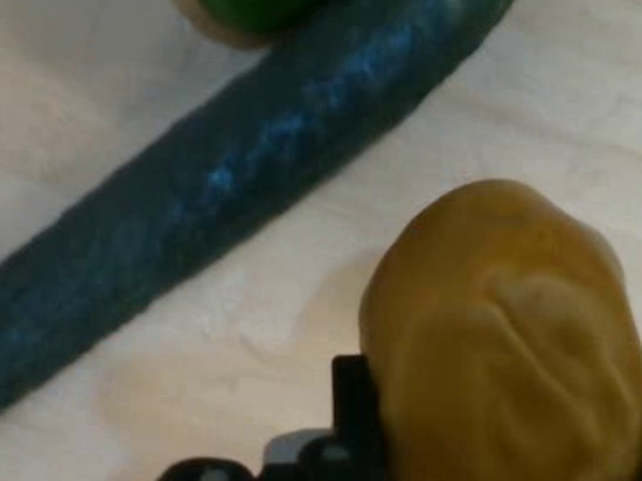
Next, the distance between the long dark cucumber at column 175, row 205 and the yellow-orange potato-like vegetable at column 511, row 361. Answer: 14.9 centimetres
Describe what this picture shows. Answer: A long dark green cucumber-like object and a lumpy yellow-brown object rest on a pale wood-like surface, with part of a bright green item at the top edge and black gripper parts at the bottom.
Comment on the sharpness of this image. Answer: The image is rather soft and blurry, with little fine detail.
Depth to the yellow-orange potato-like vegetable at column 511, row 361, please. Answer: 14.9 centimetres
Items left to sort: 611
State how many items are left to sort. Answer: 611 items
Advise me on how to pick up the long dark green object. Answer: Grip it gently near its middle, across its narrow width, so it stays balanced.
